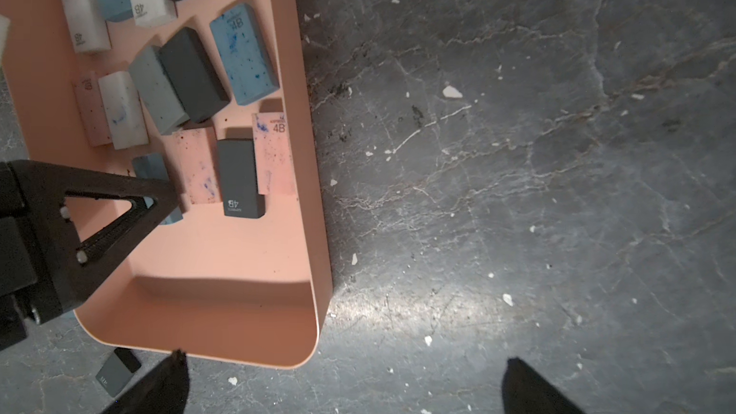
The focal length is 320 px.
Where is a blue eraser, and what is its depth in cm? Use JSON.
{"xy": [237, 32], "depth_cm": 17.5}
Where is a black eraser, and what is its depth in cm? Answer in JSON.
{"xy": [189, 69], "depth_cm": 18.7}
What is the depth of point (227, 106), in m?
0.196
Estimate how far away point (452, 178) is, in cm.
16.8
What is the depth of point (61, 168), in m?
0.159
